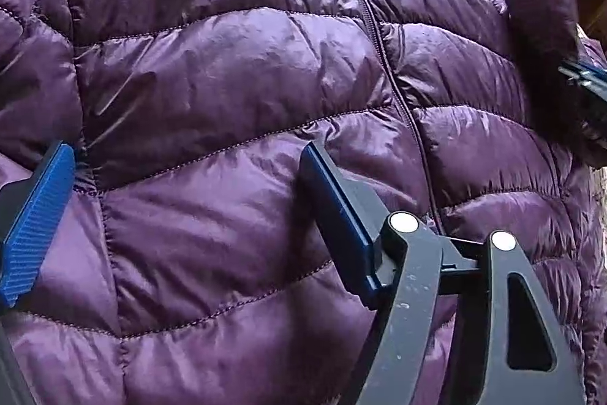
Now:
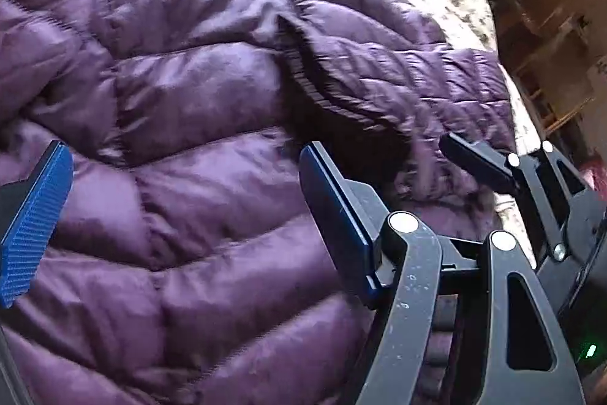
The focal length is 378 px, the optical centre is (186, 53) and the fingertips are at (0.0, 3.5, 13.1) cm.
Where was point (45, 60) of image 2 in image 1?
out of view
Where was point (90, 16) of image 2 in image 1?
out of view
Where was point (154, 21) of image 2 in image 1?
out of view
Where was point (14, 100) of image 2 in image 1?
out of view
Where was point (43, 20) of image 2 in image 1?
out of view
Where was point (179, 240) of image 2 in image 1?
[158, 296]
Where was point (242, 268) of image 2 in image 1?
[248, 338]
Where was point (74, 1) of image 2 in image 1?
out of view
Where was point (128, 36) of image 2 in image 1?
[94, 13]
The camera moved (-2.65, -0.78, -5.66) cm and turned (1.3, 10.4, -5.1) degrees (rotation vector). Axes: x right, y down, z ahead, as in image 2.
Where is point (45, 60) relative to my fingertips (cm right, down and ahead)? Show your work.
Same point in image 1: out of view, so can't triangulate
Depth by eye ≈ 14.1 cm
Right of the camera ≈ -5.6 cm
Down from the camera ≈ 0.3 cm
From the fingertips = (right, down, depth) − fingertips = (-5.6, 0.3, 14.1) − (0.0, 3.5, 13.1) = (-5.6, -3.2, 1.0) cm
Between the fingers? no
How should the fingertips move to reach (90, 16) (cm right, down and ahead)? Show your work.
Same point in image 1: out of view, so can't triangulate
Depth by eye ≈ 16.5 cm
Right of the camera = (x − centre x) × depth ÷ focal length = (90 − 186) × 16.5 ÷ 378 = -4.2 cm
Down from the camera = (y − centre y) × depth ÷ focal length = (16 − 53) × 16.5 ÷ 378 = -1.6 cm
From the fingertips = (right, down, depth) − fingertips = (-4.2, -1.6, 16.5) − (0.0, 3.5, 13.1) = (-4.2, -5.1, 3.4) cm
Between the fingers? no
